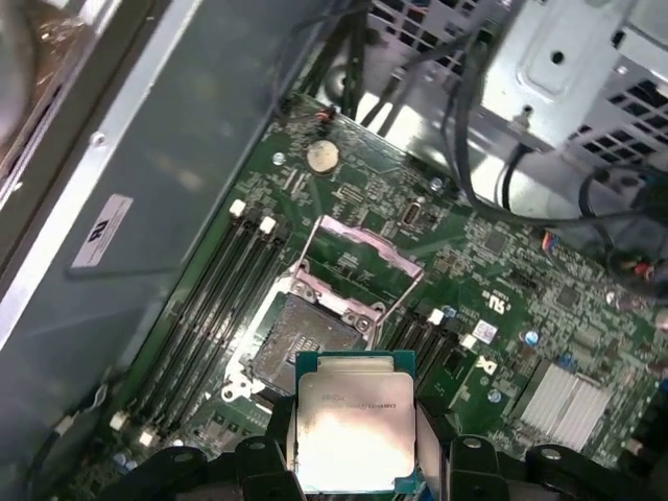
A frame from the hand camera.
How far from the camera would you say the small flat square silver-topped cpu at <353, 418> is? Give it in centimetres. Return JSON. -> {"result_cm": 15.1}
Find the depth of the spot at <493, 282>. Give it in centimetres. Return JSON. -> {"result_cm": 26.4}
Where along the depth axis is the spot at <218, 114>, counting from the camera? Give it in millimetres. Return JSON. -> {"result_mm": 189}
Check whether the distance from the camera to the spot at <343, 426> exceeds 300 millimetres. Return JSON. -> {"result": false}
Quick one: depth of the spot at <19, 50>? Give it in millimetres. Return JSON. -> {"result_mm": 261}
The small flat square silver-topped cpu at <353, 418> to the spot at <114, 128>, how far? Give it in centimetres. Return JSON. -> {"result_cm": 12.2}
